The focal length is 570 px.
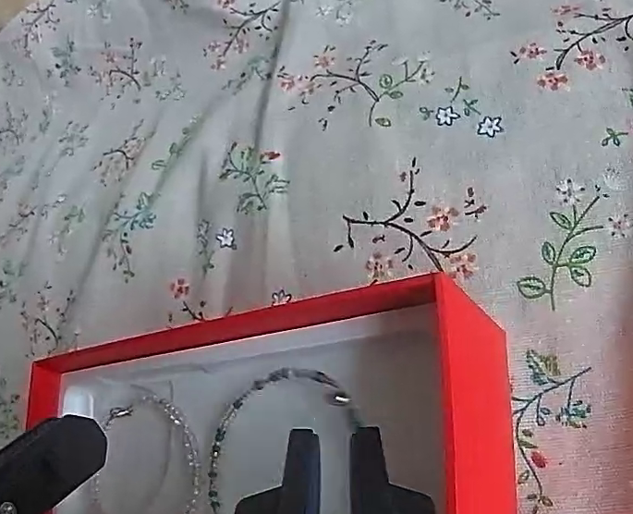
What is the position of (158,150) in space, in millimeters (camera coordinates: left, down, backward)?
(93, -63, -321)

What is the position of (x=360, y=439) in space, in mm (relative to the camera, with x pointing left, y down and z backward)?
(-9, 38, -114)

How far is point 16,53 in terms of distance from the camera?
1.456ft

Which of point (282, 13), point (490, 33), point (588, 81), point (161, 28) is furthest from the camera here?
point (161, 28)

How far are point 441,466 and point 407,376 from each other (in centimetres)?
2.5

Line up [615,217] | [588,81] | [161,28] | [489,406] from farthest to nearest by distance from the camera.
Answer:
1. [161,28]
2. [588,81]
3. [615,217]
4. [489,406]

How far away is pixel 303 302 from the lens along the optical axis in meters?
0.15

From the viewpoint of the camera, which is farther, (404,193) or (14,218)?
(14,218)

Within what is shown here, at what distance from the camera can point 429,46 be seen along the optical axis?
24.0 cm

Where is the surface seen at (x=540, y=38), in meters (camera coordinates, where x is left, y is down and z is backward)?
(-0.090, -0.091, -0.208)

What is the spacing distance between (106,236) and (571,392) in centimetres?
24.6

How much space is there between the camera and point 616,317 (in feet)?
0.52

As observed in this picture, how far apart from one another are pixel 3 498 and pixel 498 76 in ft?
0.73

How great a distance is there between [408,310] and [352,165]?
9.9 cm

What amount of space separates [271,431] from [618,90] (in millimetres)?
172

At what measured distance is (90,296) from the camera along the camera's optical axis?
0.947 feet

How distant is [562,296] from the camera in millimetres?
171

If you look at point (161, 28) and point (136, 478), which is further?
point (161, 28)

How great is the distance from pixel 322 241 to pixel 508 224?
0.243 feet

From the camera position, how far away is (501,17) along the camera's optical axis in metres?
0.23

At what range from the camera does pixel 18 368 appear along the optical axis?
0.32 metres

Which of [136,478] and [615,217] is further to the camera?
[136,478]

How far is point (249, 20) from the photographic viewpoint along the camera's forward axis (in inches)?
13.22
